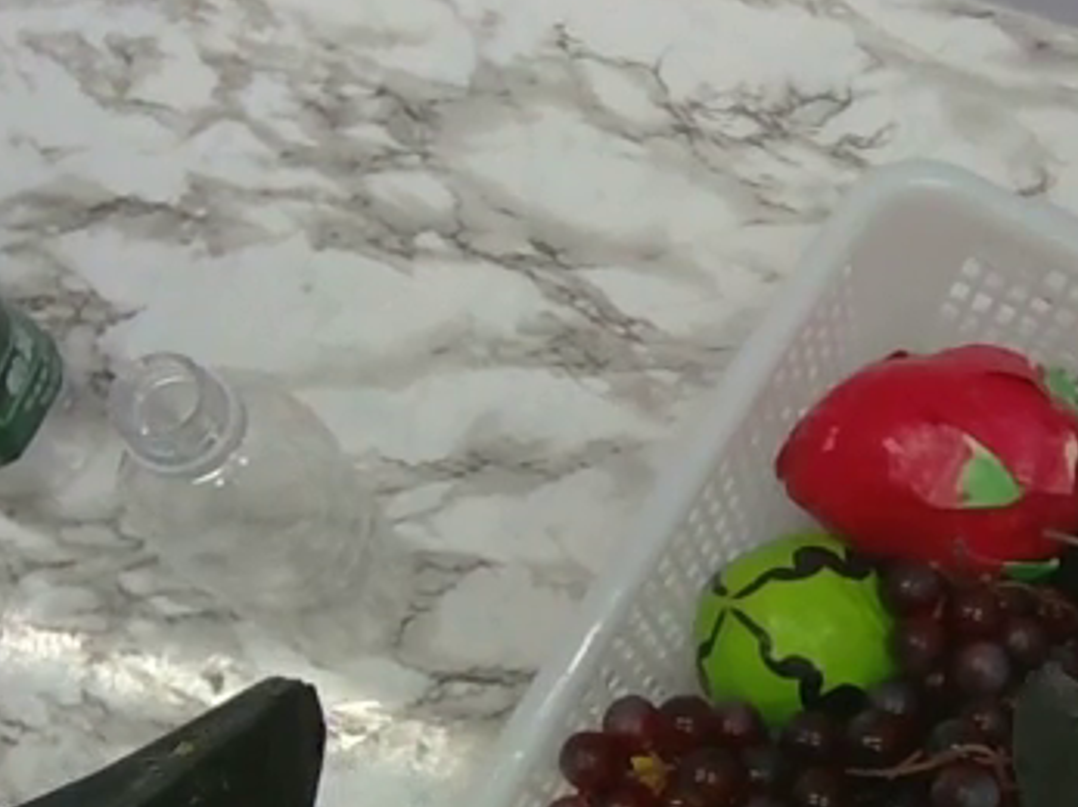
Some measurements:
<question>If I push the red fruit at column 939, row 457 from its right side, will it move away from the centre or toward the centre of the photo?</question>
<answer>toward the centre</answer>
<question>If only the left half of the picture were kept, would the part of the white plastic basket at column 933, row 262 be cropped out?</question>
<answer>yes</answer>
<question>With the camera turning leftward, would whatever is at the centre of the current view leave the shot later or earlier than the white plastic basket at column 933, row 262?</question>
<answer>later</answer>
